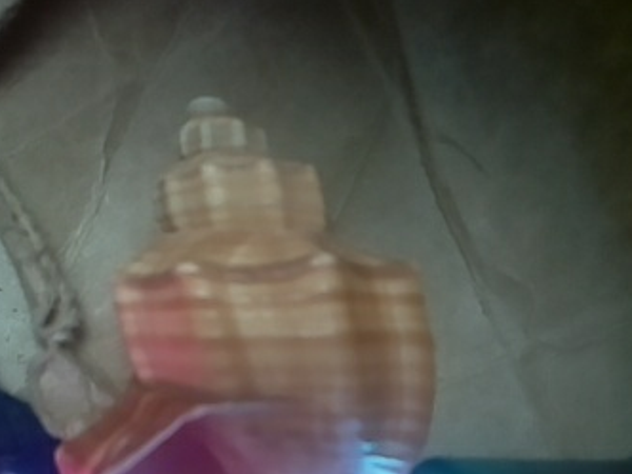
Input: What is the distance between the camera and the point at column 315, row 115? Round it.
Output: 8cm
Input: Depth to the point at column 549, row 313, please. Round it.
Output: 8cm
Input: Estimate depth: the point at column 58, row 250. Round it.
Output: 7cm
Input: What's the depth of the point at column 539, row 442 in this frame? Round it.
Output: 8cm
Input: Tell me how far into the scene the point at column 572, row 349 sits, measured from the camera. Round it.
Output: 8cm
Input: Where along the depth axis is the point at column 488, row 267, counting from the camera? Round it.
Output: 8cm
